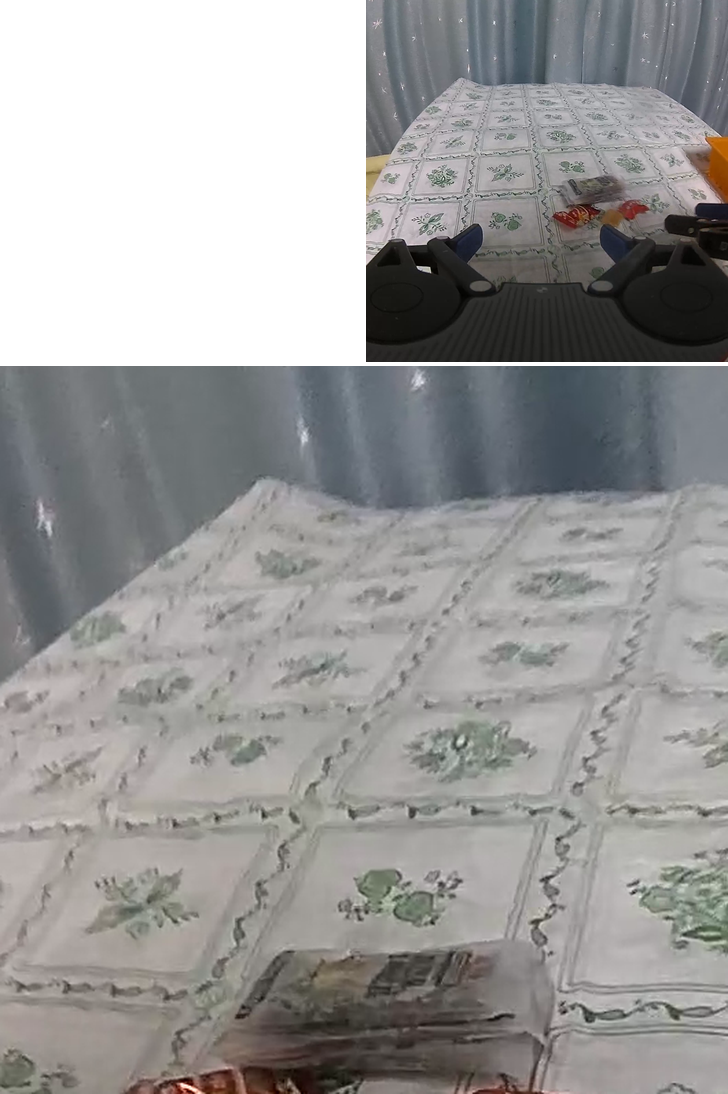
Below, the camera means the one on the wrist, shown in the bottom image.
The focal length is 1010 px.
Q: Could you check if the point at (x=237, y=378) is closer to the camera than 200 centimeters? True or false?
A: True.
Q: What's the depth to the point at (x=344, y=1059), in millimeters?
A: 251 millimeters.
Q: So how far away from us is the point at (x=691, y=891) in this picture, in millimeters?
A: 289 millimeters.
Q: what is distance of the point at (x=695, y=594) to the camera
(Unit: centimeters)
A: 48.1 centimeters.
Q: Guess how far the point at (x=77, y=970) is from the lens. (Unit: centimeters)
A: 34.2 centimeters.
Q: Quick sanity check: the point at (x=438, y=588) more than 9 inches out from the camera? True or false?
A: True.
